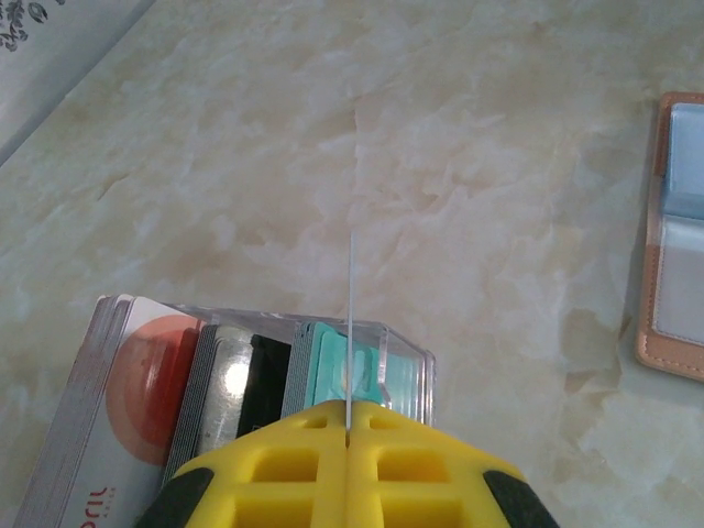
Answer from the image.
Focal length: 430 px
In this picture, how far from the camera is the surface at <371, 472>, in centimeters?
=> 6.4 cm
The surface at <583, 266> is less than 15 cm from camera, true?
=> no
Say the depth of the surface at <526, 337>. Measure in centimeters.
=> 19.8 cm
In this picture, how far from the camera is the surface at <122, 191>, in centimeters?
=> 29.7 cm
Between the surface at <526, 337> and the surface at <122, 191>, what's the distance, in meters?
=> 0.270 m
